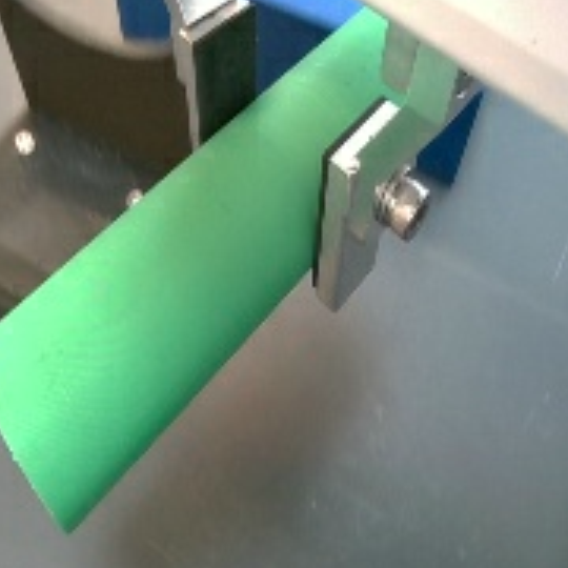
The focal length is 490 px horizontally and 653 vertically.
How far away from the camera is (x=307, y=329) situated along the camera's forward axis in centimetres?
23.6

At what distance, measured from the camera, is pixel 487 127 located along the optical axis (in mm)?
307

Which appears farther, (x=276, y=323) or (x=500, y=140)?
(x=500, y=140)

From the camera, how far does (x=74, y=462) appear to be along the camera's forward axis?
0.319ft

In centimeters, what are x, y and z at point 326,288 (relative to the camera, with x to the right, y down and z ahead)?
(1.1, 0.1, 13.1)

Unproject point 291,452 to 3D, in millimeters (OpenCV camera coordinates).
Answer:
(3, 54, 208)

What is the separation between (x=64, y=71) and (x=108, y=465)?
20.5 centimetres

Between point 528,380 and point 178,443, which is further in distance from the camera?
point 528,380

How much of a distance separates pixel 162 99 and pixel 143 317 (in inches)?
6.03

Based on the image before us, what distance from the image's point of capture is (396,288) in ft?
0.818

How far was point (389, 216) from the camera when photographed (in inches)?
4.34

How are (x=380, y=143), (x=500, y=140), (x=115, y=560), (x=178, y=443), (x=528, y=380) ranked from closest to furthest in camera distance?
(x=380, y=143), (x=115, y=560), (x=178, y=443), (x=528, y=380), (x=500, y=140)

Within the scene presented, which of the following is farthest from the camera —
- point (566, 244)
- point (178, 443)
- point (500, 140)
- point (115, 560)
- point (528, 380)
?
point (500, 140)

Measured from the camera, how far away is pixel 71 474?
0.097 metres

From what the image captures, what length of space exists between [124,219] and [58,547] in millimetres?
123

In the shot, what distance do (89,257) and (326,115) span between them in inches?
2.58

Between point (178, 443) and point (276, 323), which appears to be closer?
point (178, 443)

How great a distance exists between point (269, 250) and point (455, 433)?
0.134 meters

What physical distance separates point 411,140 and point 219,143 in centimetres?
4.7

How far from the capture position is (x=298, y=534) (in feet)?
0.631

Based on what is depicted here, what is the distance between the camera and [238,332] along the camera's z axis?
121 millimetres

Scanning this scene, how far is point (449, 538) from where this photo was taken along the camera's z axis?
0.639 feet

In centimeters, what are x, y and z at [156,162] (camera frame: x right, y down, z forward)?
(-7.0, -4.9, 26.6)
